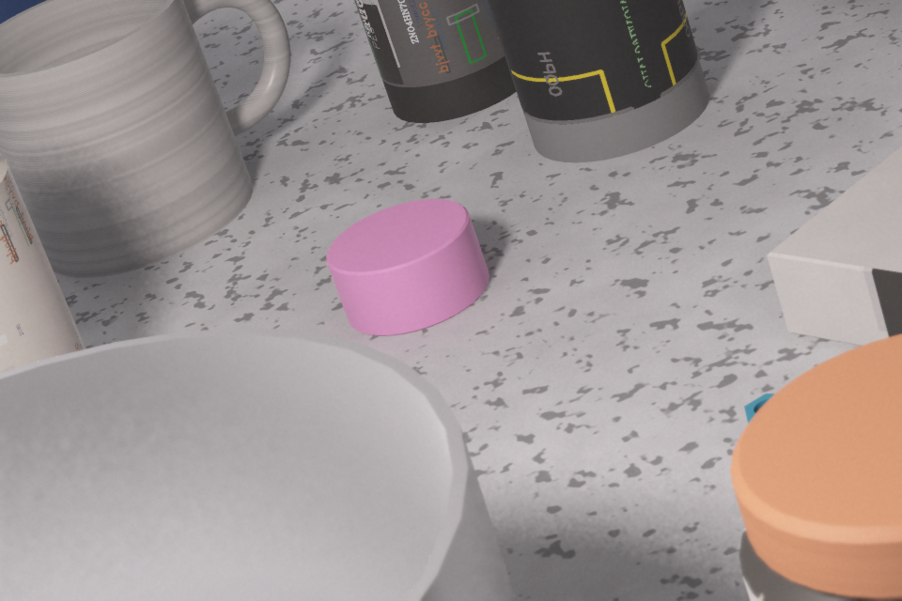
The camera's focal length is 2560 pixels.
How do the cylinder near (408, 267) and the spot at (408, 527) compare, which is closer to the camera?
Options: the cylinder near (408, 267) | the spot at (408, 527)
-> the spot at (408, 527)
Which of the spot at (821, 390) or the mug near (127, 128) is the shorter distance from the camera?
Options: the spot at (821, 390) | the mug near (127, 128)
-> the spot at (821, 390)
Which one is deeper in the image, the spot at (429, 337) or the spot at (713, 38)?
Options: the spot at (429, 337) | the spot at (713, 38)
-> the spot at (713, 38)
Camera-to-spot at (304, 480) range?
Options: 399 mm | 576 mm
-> 576 mm
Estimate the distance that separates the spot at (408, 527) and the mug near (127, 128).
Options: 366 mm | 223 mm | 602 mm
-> 366 mm
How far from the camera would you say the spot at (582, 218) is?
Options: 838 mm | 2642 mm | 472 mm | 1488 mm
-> 838 mm
